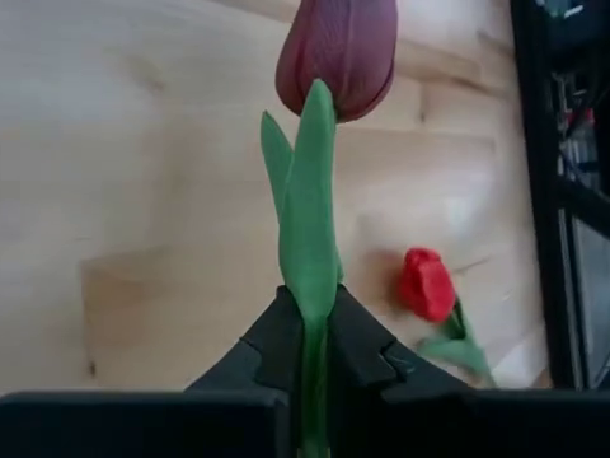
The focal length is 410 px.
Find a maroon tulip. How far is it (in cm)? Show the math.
Location: (342, 38)
Endpoints: (278, 61), (393, 61)
Apparent size = 393 - 278 = 115 px
Physical size ≈ 3.2 cm
Depth = focal length * physical size / apparent size = 410 * 3.2 / 115 = 11.4 cm
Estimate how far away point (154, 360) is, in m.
0.132
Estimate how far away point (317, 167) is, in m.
0.105
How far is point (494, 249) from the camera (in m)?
0.334
